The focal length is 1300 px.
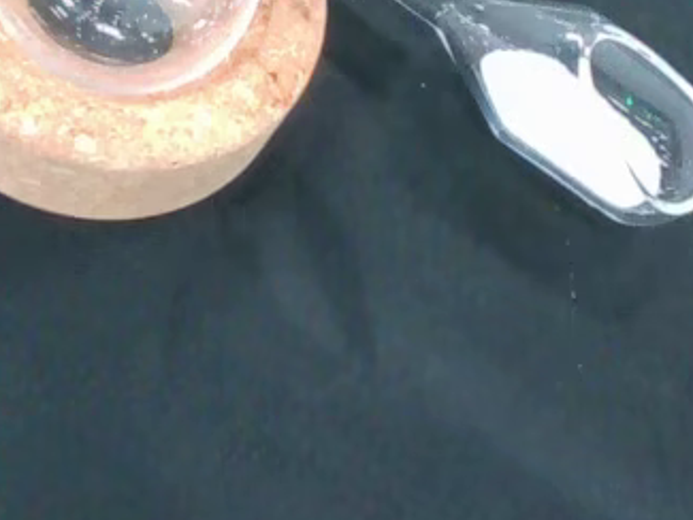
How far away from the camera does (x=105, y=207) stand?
248 millimetres

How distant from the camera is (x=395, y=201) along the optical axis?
0.913ft

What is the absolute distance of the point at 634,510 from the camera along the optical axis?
0.908 ft

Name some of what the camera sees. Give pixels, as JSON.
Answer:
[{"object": "cork ring", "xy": [86, 150]}, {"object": "small clear scoop", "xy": [553, 96]}]

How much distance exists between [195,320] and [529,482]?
77mm

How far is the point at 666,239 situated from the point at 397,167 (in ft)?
0.225

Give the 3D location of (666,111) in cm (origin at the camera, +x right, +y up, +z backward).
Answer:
(7.2, 3.4, -29.1)

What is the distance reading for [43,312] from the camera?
0.245 m

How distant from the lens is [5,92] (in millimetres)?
226

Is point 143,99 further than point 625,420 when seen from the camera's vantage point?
No

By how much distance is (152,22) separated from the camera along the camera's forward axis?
238mm

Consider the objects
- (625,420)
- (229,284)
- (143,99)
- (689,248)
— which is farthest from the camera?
(689,248)

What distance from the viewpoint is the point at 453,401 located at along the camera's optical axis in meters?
0.269

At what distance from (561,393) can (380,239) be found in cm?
5.2

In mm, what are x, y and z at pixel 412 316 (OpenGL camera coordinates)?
(14, -12, -272)

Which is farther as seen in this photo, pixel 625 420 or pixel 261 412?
pixel 625 420

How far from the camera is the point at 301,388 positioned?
10.18 inches

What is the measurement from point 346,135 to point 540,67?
0.149 ft
